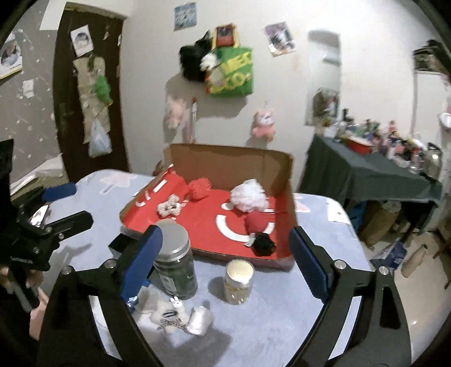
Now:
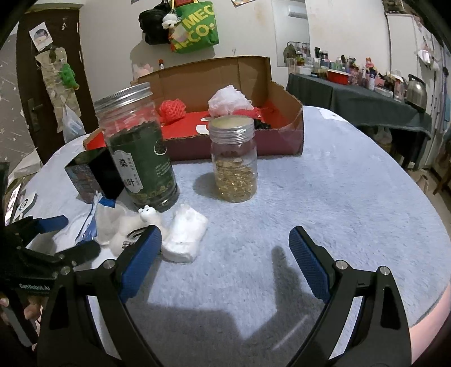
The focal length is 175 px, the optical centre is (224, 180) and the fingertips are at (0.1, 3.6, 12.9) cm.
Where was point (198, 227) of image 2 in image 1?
[207, 321]
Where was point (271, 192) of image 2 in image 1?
[257, 302]
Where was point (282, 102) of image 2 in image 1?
[290, 214]
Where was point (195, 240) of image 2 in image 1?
[205, 327]
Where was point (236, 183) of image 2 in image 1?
[235, 296]
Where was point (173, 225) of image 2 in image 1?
[193, 318]
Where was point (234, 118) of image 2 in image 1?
[243, 266]
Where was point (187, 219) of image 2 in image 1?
[202, 316]
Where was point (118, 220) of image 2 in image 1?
[155, 302]
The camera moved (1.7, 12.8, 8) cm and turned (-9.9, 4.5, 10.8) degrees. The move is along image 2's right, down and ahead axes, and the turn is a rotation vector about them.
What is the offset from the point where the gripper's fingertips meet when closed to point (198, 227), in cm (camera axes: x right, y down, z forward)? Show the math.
In image 1: (207, 321)
Lens distortion: too large to triangulate
Estimated depth ≈ 13.7 cm
Right of the camera = (x − centre x) × depth ÷ focal length = (198 − 224) × 13.7 ÷ 175 = -2.0 cm
Down from the camera = (y − centre y) × depth ÷ focal length = (227 − 180) × 13.7 ÷ 175 = 3.7 cm
From the fingertips = (right, down, depth) − fingertips = (-2.0, 3.7, 13.7) − (0.1, 3.6, 12.9) = (-2.1, 0.1, 0.8) cm
Would closing now pinch that exact spot? maybe
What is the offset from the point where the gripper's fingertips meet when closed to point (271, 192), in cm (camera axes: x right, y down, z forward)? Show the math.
In image 1: (257, 302)
Lens distortion: too large to triangulate
Estimated depth ≈ 17.9 cm
Right of the camera ≈ 5.0 cm
Down from the camera ≈ 1.2 cm
From the fingertips = (right, down, depth) − fingertips = (5.0, 1.2, 17.9) − (0.1, 3.6, 12.9) = (4.9, -2.4, 5.0) cm
Would closing now pinch that exact spot? no
